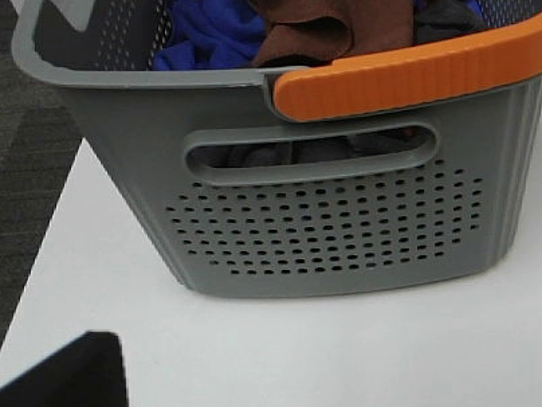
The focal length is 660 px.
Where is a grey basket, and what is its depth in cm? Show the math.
Position in the image: (421, 215)
Endpoints: (22, 14), (506, 249)
Apparent size = √((506 − 22)² + (249 − 14)²) = 538 px
Real size ≈ 29.2 cm
Distance from the camera = focal length × real size ÷ apparent size = 660 × 29.2 ÷ 538 = 35.8 cm
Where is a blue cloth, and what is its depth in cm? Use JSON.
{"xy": [219, 31], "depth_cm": 47.8}
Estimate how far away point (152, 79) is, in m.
0.277
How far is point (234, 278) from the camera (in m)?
0.405
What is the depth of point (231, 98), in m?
0.284
